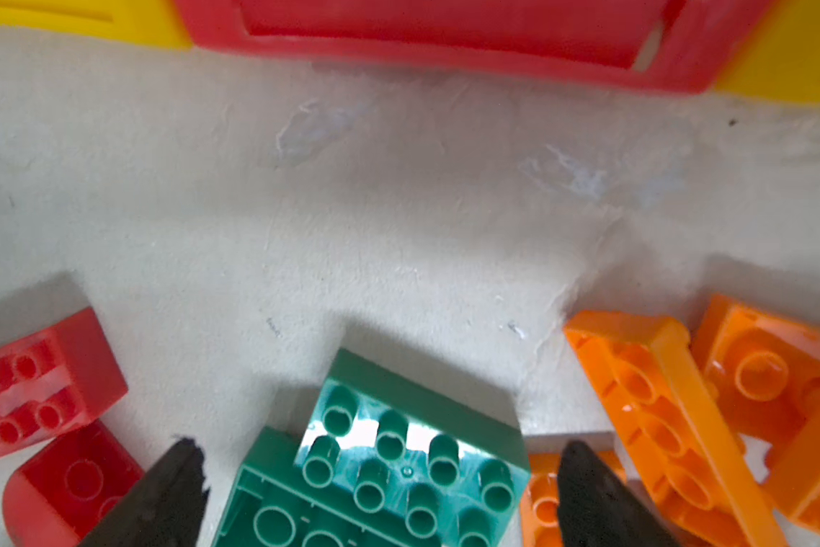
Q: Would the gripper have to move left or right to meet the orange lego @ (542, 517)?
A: Right.
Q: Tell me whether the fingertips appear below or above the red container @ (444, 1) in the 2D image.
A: Below.
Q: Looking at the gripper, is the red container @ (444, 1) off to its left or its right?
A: Right.
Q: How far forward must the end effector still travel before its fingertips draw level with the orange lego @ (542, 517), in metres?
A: 0.030 m.
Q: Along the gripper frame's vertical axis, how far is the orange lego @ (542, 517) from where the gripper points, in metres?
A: 0.059 m down.
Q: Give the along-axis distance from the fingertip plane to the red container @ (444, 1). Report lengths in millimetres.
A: 46 mm.
